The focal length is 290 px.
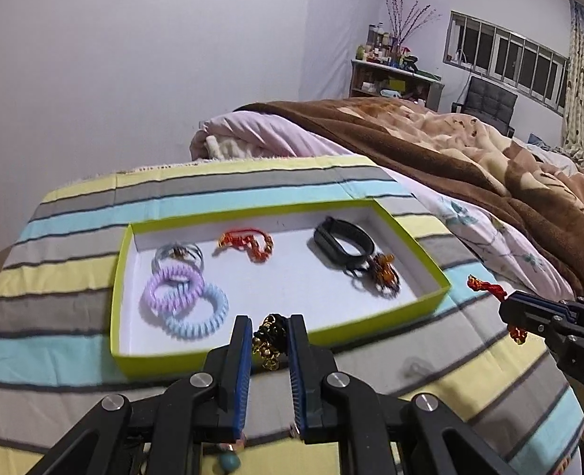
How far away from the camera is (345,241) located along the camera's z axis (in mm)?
321

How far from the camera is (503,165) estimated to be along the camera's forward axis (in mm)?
685

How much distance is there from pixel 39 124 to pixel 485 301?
4.519 feet

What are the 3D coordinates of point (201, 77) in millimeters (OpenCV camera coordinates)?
(-433, -798, 1230)

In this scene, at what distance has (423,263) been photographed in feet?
0.895

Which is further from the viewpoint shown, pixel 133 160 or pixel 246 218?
pixel 133 160

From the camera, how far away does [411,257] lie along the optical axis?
288mm

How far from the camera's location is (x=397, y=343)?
0.222 m

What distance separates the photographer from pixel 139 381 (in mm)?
166

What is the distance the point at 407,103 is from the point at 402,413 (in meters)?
1.707

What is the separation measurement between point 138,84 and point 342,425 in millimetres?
1363

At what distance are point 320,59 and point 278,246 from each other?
6.638ft

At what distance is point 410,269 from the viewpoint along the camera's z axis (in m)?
0.291

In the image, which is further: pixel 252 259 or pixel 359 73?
pixel 359 73

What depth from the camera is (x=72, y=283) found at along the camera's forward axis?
222 millimetres

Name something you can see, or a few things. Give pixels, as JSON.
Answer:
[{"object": "black band", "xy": [343, 242]}, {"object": "green-rimmed white tray", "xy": [433, 291]}, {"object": "red cord bracelet", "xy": [249, 244]}]

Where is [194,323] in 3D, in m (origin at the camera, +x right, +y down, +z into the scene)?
(-0.077, 0.068, 0.214)

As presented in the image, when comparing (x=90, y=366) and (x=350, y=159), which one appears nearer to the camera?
(x=90, y=366)
